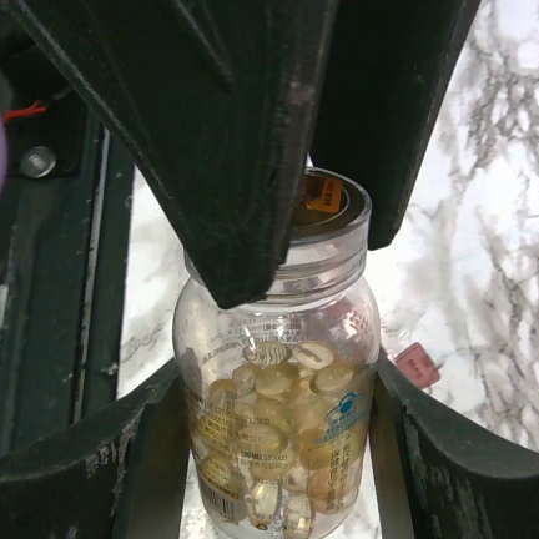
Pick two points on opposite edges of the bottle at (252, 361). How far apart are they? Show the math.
True size ~ 4.7 cm
Edges: (179, 367), (377, 352)
Size in the image = sqrt((377 - 179)**2 + (367 - 352)**2) = 199 px
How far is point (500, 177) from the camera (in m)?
0.40
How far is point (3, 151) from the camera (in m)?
0.40
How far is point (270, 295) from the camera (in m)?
0.09
